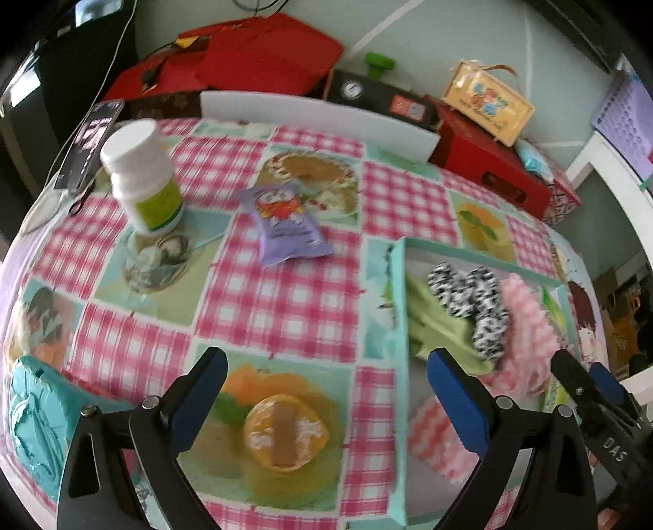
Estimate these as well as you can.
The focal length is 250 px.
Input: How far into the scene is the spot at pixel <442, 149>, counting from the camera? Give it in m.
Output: 0.396 m
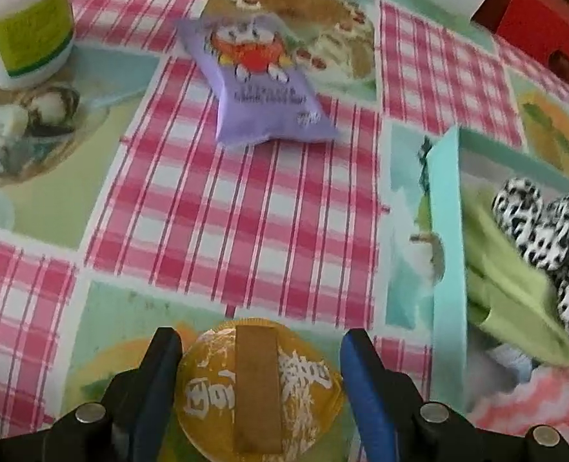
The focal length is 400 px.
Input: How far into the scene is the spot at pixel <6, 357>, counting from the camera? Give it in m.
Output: 0.118 m
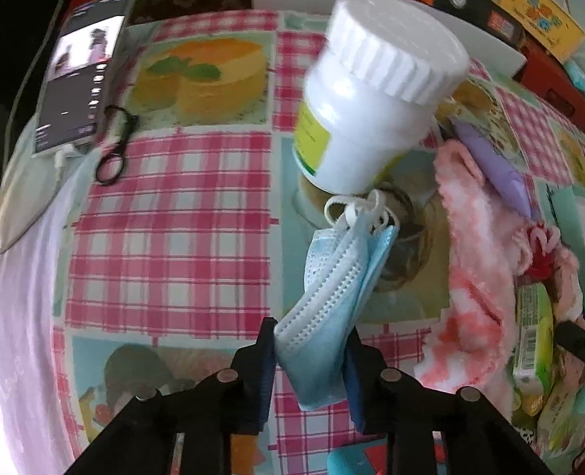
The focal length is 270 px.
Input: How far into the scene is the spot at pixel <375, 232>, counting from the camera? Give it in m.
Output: 0.118 m
